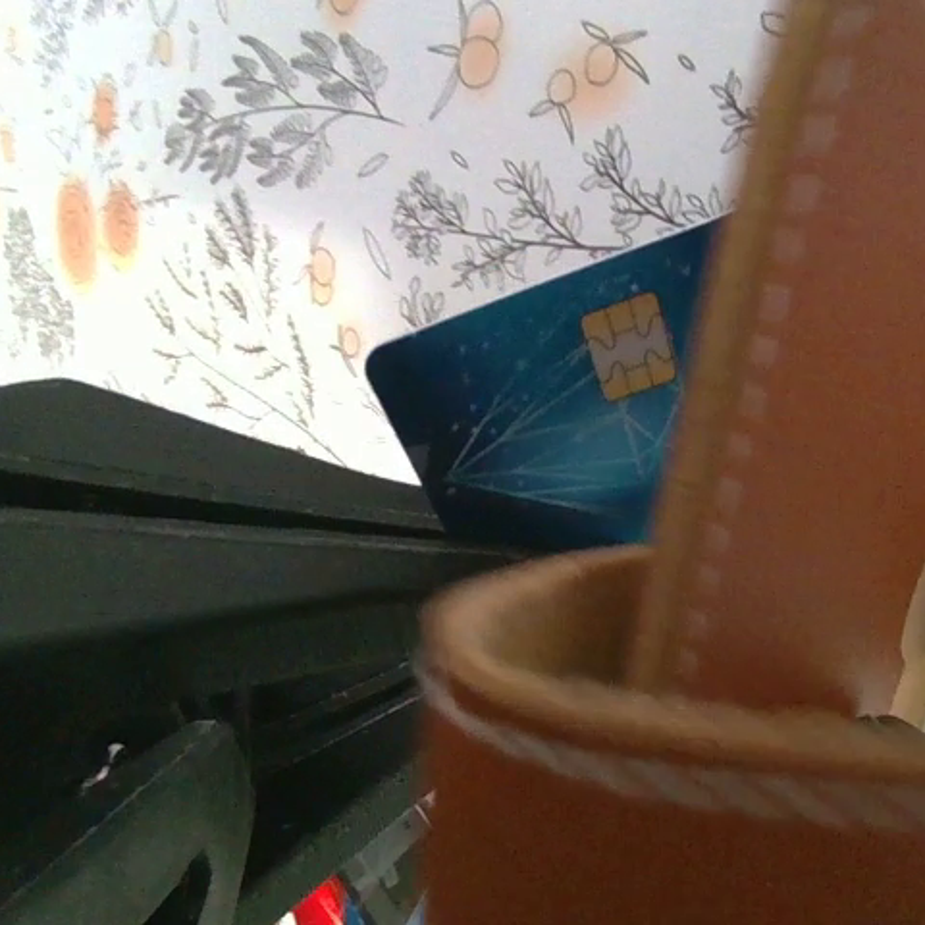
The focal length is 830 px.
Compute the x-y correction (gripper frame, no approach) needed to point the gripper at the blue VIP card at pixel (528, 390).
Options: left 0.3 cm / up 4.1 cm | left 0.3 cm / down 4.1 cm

left 0.3 cm / up 4.1 cm

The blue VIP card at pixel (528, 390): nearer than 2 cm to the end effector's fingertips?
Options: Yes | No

No

